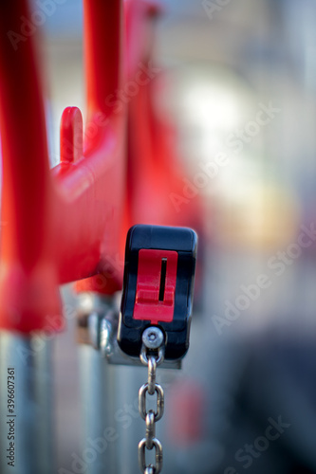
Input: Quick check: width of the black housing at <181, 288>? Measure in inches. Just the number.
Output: 1.5
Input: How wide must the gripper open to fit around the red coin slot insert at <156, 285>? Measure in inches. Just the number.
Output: 0.8
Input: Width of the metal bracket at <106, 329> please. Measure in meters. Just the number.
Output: 0.039
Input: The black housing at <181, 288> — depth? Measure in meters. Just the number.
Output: 0.449
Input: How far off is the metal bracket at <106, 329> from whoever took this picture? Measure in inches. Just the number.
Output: 19.7
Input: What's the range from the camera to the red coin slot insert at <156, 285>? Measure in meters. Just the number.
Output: 0.447
